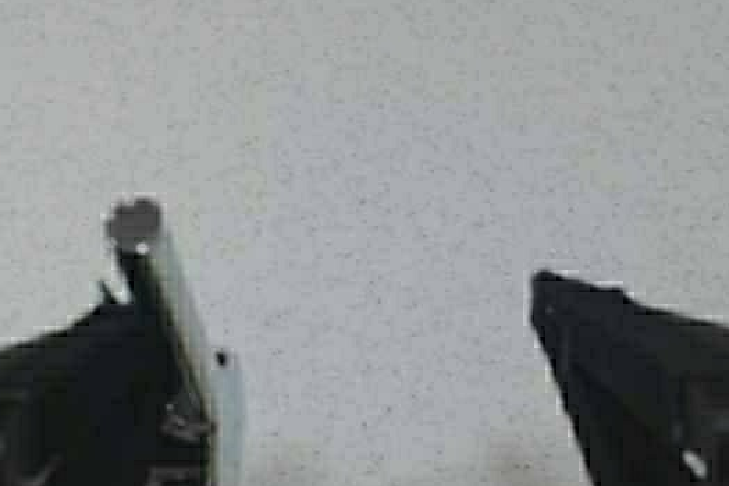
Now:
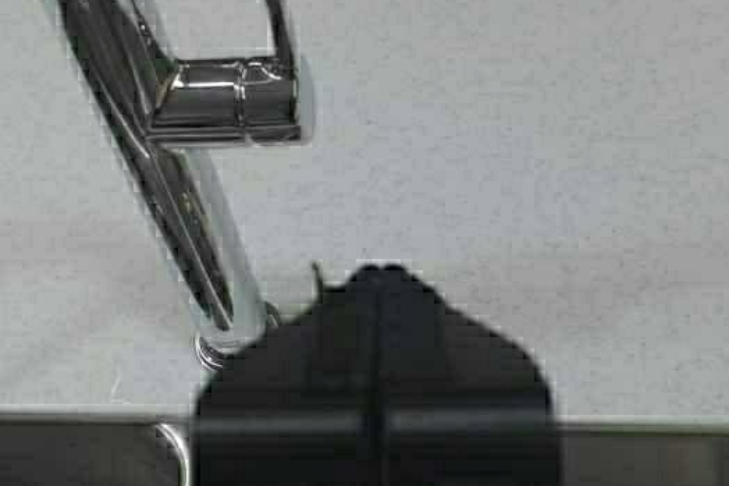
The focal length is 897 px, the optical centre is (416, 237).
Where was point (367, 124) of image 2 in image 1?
[255, 245]
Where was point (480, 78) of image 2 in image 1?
[415, 155]
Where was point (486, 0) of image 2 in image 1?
[416, 19]
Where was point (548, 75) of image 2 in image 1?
[515, 145]
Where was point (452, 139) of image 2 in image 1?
[381, 268]
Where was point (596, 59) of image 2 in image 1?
[582, 112]
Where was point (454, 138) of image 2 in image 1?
[383, 265]
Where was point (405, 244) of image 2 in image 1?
[320, 466]
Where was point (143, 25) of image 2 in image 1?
out of view
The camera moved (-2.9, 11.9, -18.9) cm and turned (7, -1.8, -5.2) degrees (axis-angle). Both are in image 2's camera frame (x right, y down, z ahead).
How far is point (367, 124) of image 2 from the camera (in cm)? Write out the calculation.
Same point in image 1: (255, 245)
Lens distortion: small
Without the rotation = (255, 245) rotated by (-7, 1.8, 5.2) degrees = (278, 341)
Parallax in y = 341 - 124 = 217 px
Pixels from centre = 341 - 237 = 104 px
Depth = (focal length × move down - pixels from centre × move ahead) / parallax = (897 × 11.9 - 104 × (-18.9)) / 217 = (10674.3 - (-1965.6)) / 217 = 12639.9 / 217 = 58.2 cm
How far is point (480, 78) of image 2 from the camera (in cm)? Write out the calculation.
Same point in image 1: (415, 155)
Lens distortion: small
Without the rotation = (415, 155) rotated by (-7, 1.8, 5.2) degrees = (446, 266)
Parallax in y = 266 - 78 = 188 px
Pixels from centre = 266 - 237 = 29 px
Depth = (focal length × move down - pixels from centre × move ahead) / parallax = (897 × 11.9 - 29 × (-18.9)) / 188 = (10674.3 - (-548.1)) / 188 = 11222.4 / 188 = 59.7 cm
